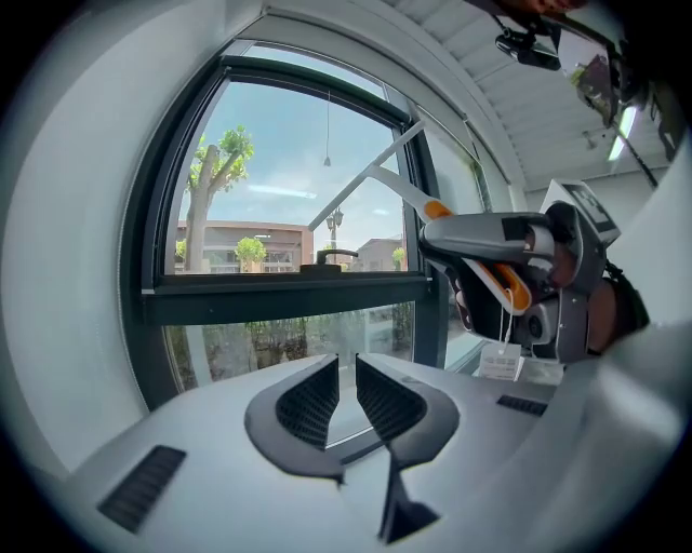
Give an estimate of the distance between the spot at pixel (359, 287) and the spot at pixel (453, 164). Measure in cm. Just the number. 176.6
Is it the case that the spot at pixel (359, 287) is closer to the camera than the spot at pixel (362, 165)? yes
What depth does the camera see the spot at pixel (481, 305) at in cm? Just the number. 13.0
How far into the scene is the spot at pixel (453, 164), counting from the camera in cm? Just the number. 128.4
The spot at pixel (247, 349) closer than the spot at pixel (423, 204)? no
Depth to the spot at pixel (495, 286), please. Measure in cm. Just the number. 11.3
